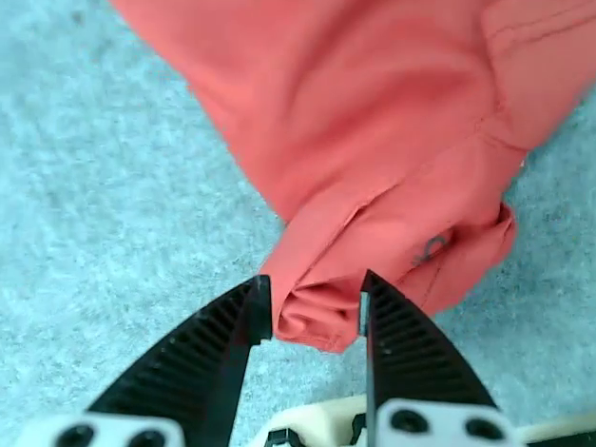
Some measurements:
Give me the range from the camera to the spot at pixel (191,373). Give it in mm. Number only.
91
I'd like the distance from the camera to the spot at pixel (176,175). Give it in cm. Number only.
20.0
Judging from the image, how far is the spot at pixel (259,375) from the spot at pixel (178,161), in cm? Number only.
12.9
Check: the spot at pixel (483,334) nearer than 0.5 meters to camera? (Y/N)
Y
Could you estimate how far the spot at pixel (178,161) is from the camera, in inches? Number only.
7.8
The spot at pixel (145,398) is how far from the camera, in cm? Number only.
8.4
